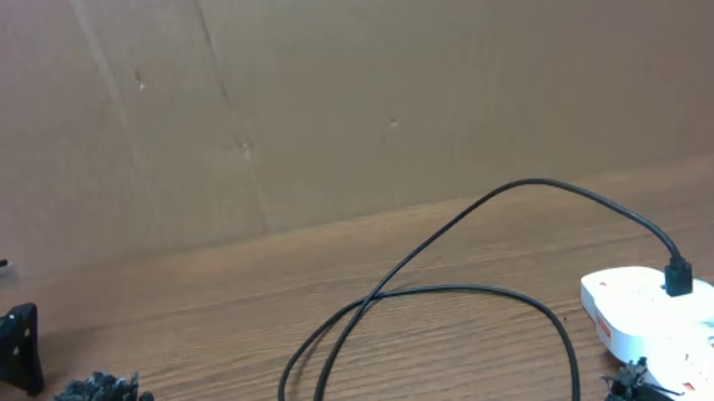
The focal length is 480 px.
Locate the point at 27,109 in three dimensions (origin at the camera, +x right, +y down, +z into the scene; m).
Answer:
(-0.414, -0.113, 0.617)

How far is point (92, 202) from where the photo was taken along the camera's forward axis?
0.659m

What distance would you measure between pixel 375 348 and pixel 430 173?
29.7 cm

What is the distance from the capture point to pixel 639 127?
597 mm

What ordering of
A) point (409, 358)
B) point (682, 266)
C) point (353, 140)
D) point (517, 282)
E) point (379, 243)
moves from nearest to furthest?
1. point (682, 266)
2. point (409, 358)
3. point (517, 282)
4. point (379, 243)
5. point (353, 140)

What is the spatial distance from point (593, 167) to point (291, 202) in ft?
1.321

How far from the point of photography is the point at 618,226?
1.575 ft

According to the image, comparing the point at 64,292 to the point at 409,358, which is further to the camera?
the point at 64,292

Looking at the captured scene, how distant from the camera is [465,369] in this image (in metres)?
0.346

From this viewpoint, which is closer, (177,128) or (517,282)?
(517,282)

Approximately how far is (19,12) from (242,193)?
1.067ft

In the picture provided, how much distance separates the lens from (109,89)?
0.604 metres

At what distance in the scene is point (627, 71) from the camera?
1.878 feet

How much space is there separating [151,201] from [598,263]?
55.2 centimetres

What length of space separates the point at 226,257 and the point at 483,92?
1.264 feet

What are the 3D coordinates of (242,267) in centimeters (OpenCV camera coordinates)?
(-13.9, 8.2, 58.5)

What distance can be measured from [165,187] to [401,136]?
32.1cm

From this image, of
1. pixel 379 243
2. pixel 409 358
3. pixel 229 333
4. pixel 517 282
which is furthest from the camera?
pixel 379 243

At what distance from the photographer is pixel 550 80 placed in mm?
580

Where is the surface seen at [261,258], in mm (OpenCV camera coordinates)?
(-117, 73, 595)

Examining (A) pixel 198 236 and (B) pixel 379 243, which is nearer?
(B) pixel 379 243

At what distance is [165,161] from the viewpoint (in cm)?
63.4

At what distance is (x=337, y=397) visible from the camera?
0.350m
